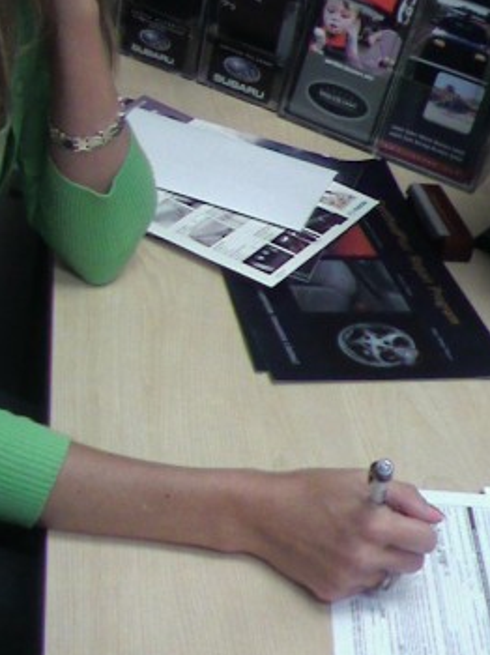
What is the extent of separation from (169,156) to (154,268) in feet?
0.67

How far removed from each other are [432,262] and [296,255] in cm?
15

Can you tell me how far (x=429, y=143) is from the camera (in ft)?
4.36

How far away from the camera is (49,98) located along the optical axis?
3.63 feet

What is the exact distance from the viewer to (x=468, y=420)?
990 mm

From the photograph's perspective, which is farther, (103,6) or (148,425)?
(103,6)

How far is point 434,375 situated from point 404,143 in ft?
1.35

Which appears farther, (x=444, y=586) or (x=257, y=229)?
(x=257, y=229)

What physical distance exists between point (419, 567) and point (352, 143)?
681 mm

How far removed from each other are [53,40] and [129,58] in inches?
15.2

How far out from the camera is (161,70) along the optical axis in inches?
57.1

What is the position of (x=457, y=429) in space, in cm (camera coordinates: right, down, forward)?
(19, 9, 98)

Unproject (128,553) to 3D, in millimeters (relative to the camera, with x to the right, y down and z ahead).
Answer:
(-85, 165, 829)

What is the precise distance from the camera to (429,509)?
834mm

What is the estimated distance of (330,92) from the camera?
136 centimetres

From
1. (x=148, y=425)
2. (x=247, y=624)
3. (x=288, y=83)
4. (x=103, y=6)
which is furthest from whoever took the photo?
(x=288, y=83)

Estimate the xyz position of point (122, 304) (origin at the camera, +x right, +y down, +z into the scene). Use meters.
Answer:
(-0.12, -0.02, 1.07)

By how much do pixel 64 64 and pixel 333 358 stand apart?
387mm

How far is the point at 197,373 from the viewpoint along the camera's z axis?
99cm

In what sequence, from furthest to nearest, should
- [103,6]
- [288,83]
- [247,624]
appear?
[288,83]
[103,6]
[247,624]

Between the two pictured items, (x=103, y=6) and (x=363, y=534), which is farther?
(x=103, y=6)

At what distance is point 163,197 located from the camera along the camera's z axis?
1.21 m

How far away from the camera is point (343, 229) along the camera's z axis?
3.91ft
